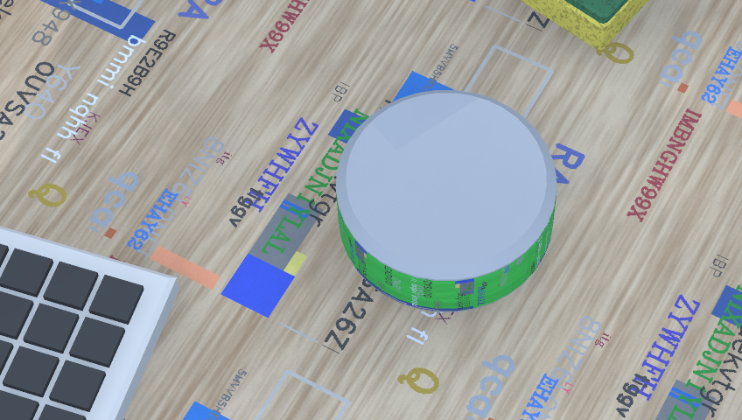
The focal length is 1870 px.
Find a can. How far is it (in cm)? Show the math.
Location: (445, 200)
Endpoints: (446, 90), (446, 311)
Apparent span = 311 - 90 = 221 px
Actual span ~ 8.8 cm
Distance = focal length * actual span / apparent span = 1870 * 8.8 / 221 = 74.5 cm
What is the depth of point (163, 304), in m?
0.718
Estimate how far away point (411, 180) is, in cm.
71.6
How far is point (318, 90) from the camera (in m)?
0.780
